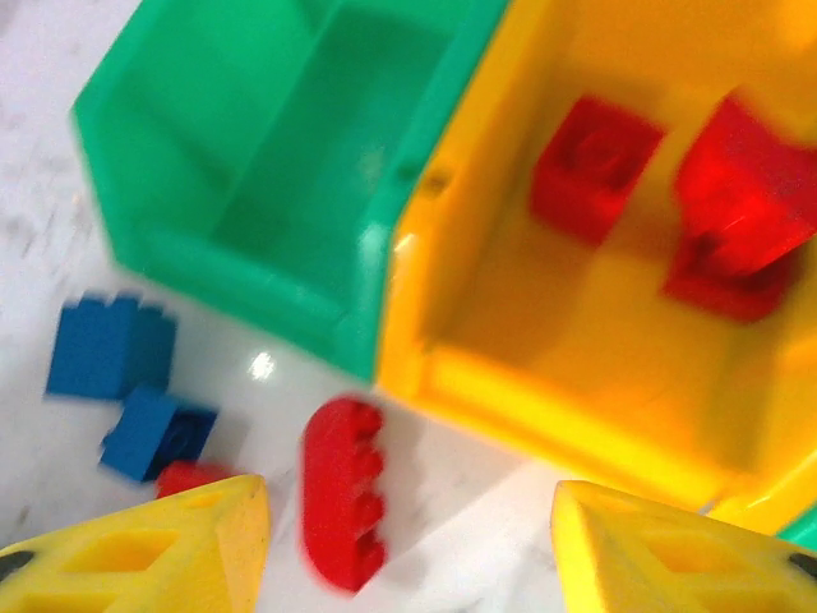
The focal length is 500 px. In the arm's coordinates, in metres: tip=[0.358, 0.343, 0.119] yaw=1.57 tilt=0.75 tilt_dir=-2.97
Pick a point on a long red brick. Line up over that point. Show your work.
Long red brick: pixel (342, 492)
Going straight down, the gripper lands at: (455, 487)
Error right in the image ~ -0.035 m
Error up in the image ~ -0.001 m
Image right, in the arm's axes = (cos(yaw), sin(yaw)) = (cos(1.57), sin(1.57)) = (0.001, 1.000)
Image up, in the arm's axes = (-sin(yaw), cos(yaw)) = (-1.000, 0.001)
Move = error right * image right + error up * image up = -0.035 * (0.001, 1.000) + (-0.001) * (-1.000, 0.001) = (0.001, -0.035) m
New position = tip + move = (0.358, 0.343) + (0.001, -0.035) = (0.359, 0.308) m
Distance to move = sqrt(0.001**2 + (-0.035)**2) = 0.035 m
Lined up to begin with (within 0.02 m)? 0.035 >= 0.02, so no
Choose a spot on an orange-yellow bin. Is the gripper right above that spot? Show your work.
Orange-yellow bin: pixel (511, 345)
Going straight down, the gripper lands at: (455, 487)
Error right in the image ~ 0.023 m
Error up in the image ~ 0.052 m
Image right, in the arm's axes = (cos(yaw), sin(yaw)) = (cos(1.57), sin(1.57)) = (0.001, 1.000)
Image up, in the arm's axes = (-sin(yaw), cos(yaw)) = (-1.000, 0.001)
Move = error right * image right + error up * image up = 0.023 * (0.001, 1.000) + 0.052 * (-1.000, 0.001) = (-0.052, 0.023) m
New position = tip + move = (0.358, 0.343) + (-0.052, 0.023) = (0.306, 0.366) m
Distance to move = sqrt((-0.052)**2 + 0.023**2) = 0.057 m
Lined up (within 0.02 m)? 0.057 >= 0.02, so no
